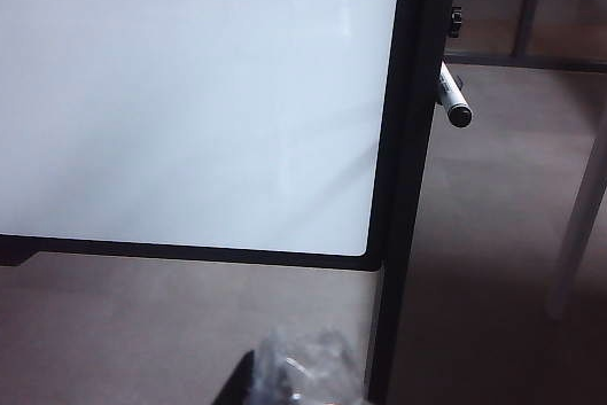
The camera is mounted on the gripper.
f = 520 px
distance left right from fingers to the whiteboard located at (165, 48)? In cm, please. Around 11.0cm left.
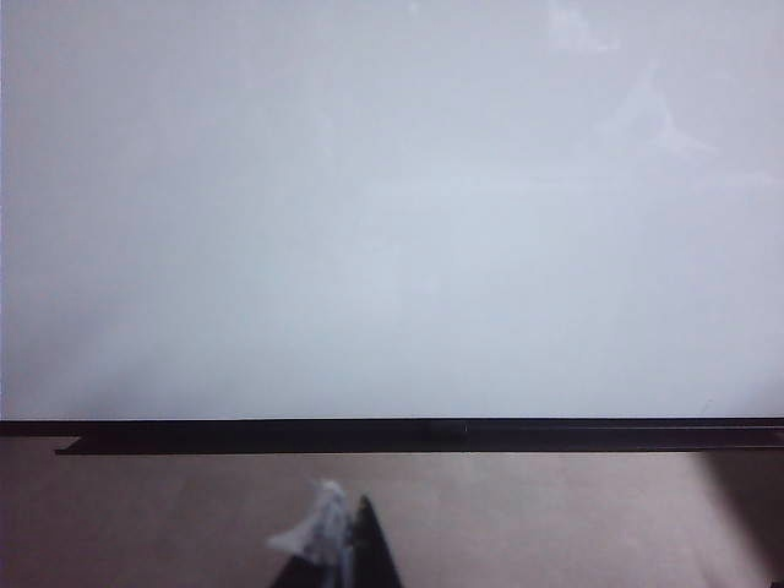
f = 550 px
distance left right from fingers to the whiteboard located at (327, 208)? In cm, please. Around 4.8cm left.
